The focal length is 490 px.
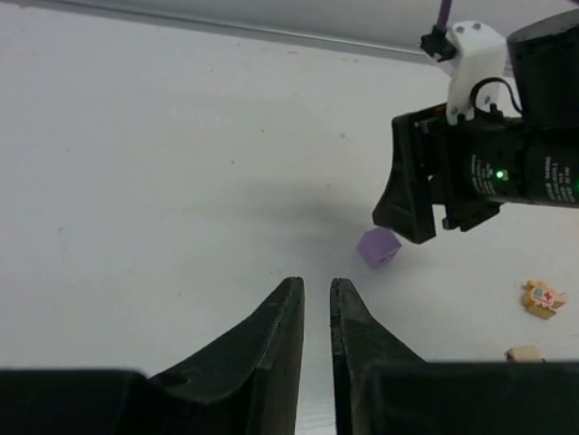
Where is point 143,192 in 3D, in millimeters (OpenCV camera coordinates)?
(-141, -24, 488)

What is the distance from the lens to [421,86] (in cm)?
66.2

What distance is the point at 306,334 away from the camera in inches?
16.96

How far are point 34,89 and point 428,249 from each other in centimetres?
45.0

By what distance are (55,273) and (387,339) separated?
1.313 feet

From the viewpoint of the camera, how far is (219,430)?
50 millimetres

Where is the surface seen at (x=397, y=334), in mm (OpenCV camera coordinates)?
(101, 109, 443)

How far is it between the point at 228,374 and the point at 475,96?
31.5cm

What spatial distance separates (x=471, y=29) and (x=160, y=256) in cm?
31.8

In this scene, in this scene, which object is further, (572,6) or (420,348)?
(572,6)

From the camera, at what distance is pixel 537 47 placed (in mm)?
252

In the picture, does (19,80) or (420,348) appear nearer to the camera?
(420,348)

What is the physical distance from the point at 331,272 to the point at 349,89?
0.900ft

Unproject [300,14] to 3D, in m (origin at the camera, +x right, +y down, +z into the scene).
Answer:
(0.017, -0.284, 0.689)

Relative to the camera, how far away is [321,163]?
549 millimetres

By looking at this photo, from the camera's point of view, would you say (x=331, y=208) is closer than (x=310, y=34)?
Yes

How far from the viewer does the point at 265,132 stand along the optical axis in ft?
1.843

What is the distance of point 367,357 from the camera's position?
8.3 cm

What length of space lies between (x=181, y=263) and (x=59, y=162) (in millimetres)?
161

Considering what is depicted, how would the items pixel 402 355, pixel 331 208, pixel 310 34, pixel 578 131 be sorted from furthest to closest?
1. pixel 310 34
2. pixel 331 208
3. pixel 578 131
4. pixel 402 355

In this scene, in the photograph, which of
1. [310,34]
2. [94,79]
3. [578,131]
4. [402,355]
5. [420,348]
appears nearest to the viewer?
[402,355]

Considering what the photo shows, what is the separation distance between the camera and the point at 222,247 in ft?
1.536

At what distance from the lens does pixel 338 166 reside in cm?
55.2
